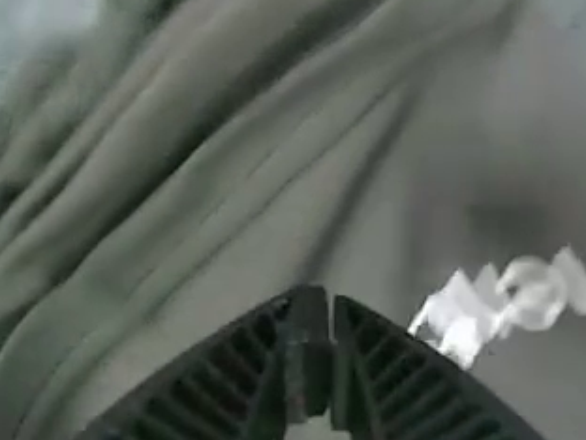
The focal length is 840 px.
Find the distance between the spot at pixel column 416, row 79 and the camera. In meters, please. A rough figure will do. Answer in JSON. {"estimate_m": 0.16}
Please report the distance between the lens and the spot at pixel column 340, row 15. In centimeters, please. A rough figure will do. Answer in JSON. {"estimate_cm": 15}
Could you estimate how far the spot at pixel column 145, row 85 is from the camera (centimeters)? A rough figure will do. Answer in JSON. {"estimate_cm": 16}
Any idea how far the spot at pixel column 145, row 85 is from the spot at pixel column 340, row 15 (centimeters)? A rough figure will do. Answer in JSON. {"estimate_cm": 4}
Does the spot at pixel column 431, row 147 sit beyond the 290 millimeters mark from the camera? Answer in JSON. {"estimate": false}
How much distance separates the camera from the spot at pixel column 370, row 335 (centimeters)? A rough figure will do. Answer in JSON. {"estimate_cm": 12}
